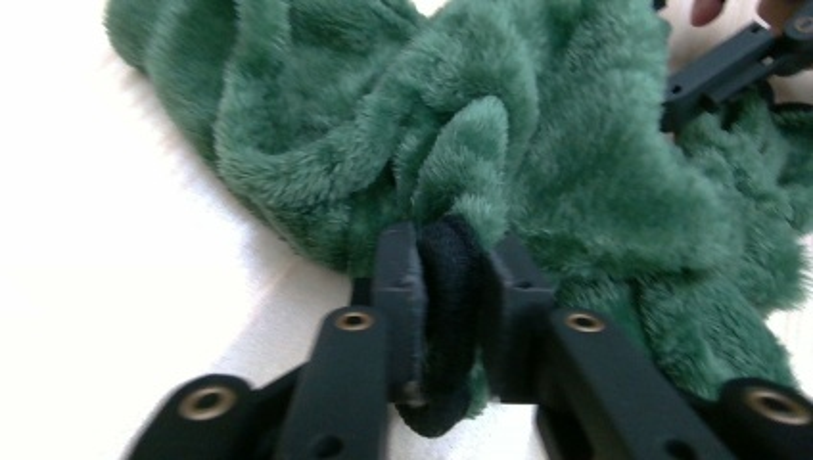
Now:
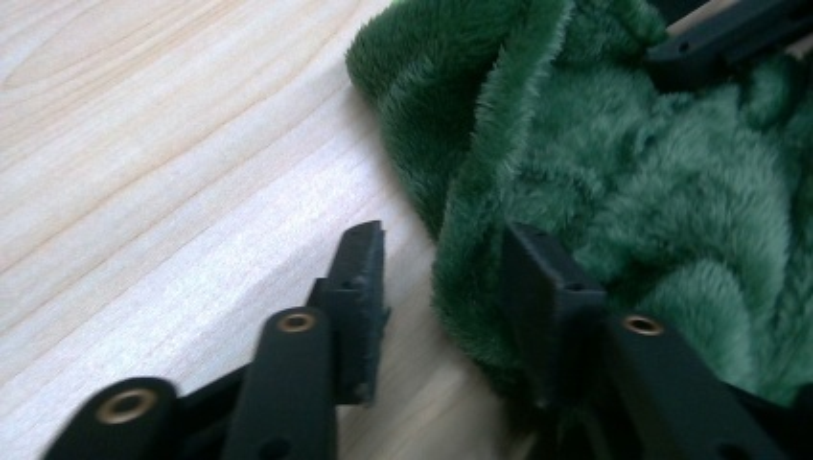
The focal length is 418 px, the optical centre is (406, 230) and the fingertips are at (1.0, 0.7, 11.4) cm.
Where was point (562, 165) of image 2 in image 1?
[316, 117]
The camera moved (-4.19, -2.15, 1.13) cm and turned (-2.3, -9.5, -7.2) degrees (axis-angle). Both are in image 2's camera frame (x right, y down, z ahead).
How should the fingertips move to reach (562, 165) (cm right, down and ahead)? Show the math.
Match in image 1: (316, 117)
Lens distortion: small
Corrected for the turn = (316, 117) rotated by (2.3, 9.5, 7.2) degrees = (402, 95)
Parallax in x = 402 - 562 = -160 px
Pixels from centre = 402 - 406 = -4 px
Depth = (focal length * move right - pixels from centre * move ahead) / parallax = (418 * (-4.19) - (-4) * 1.13) / (-160) = (-1751.42 - (-4.52)) / (-160) = -1746.9 / (-160) = 10.9 cm
Right of the camera = (x - centre x) * depth / focal length = (562 - 406) * 10.9 / 418 = 4.1 cm
Down from the camera = (y - centre y) * depth / focal length = (165 - 230) * 10.9 / 418 = -1.7 cm
Offset = (right, down, depth) - fingertips = (4.1, -1.7, 10.9) - (1.0, 0.7, 11.4) = (3.1, -2.4, -0.5) cm
Between the fingers? no
